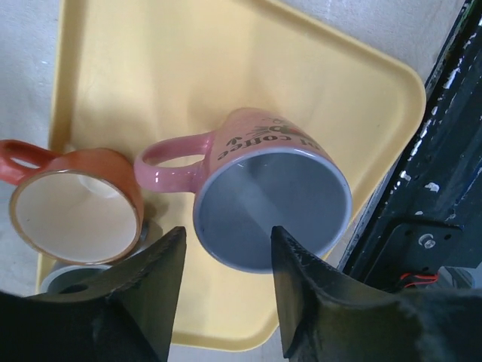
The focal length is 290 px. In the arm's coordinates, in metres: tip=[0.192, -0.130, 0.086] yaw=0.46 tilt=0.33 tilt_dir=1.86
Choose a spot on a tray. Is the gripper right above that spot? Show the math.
Tray: pixel (151, 71)
Going straight down, the gripper lands at: (228, 232)
Offset right in the picture ≈ -0.043 m
Offset up in the picture ≈ 0.067 m
Picture right, in the arm's axes = (cos(yaw), sin(yaw)) = (cos(0.46), sin(0.46)) = (0.896, 0.444)
Picture up, in the arm's axes = (-sin(yaw), cos(yaw)) = (-0.444, 0.896)
Move = offset right * picture right + offset up * picture up = -0.043 * (0.896, 0.444) + 0.067 * (-0.444, 0.896) = (-0.068, 0.041) m
Target = tip + move = (0.192, -0.130) + (-0.068, 0.041) = (0.124, -0.089) m
Distance to move = sqrt((-0.068)^2 + 0.041^2) = 0.079 m
Lined up (within 0.02 m)? 0.079 >= 0.02, so no
